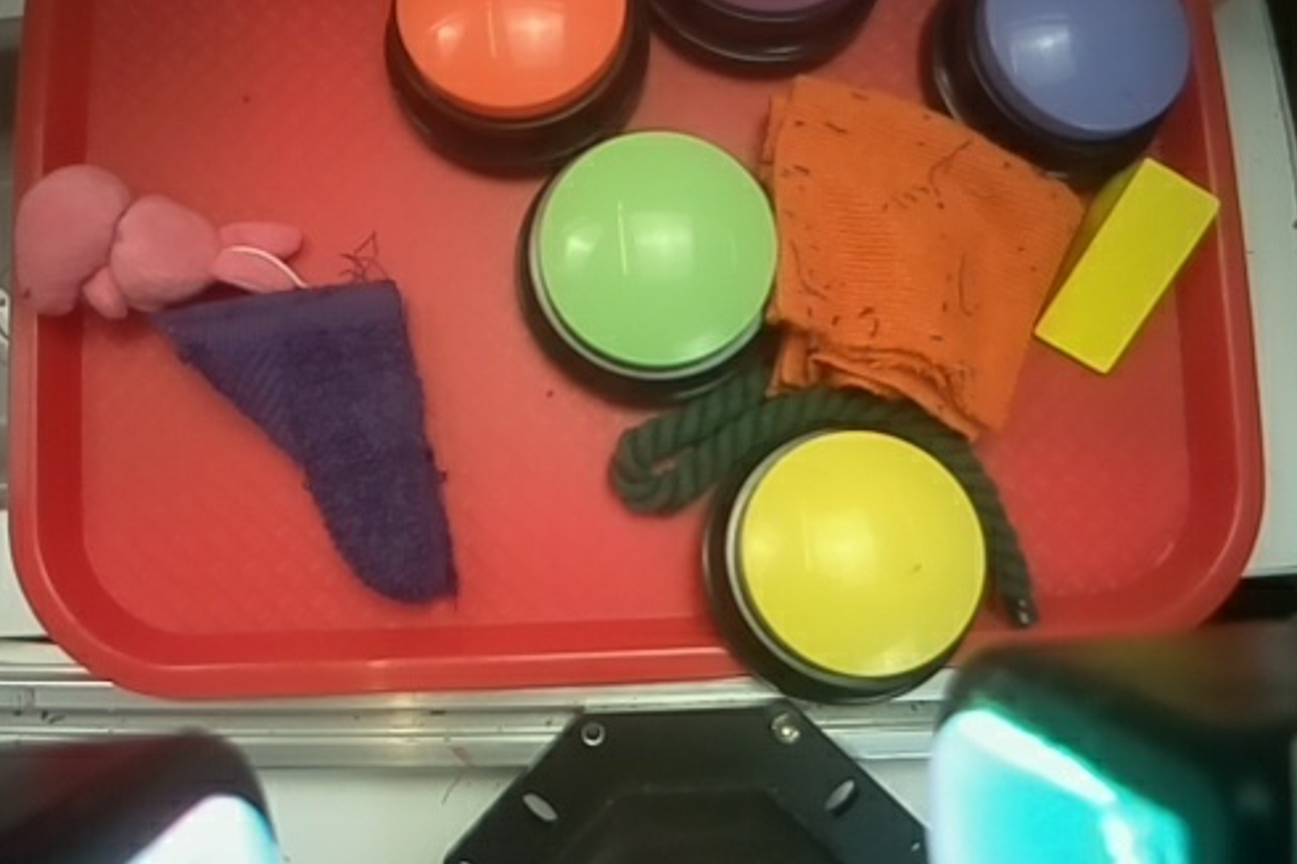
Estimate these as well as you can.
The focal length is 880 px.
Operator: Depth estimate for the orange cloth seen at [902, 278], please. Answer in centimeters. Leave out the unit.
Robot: 27.2
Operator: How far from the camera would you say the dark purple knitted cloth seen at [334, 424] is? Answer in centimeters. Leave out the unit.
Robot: 27.7
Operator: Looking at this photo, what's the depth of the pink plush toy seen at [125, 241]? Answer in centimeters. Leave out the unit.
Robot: 26.2
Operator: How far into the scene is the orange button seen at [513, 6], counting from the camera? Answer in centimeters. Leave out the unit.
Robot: 26.2
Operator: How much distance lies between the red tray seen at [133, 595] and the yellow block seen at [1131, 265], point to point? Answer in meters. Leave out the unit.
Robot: 0.357
